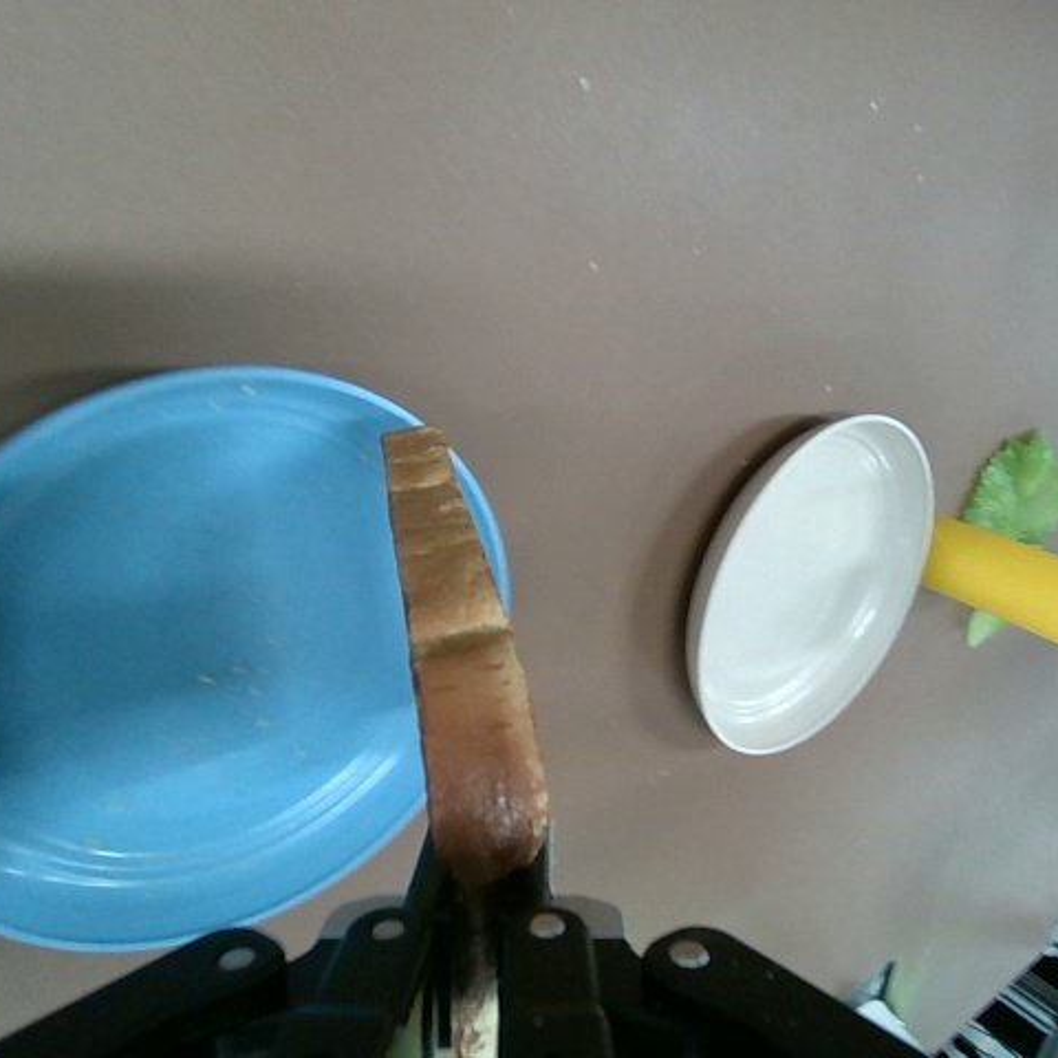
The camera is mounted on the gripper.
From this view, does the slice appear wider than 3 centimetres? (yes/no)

no

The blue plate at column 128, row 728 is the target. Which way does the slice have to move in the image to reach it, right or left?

left

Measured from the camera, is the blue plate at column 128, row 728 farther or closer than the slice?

farther

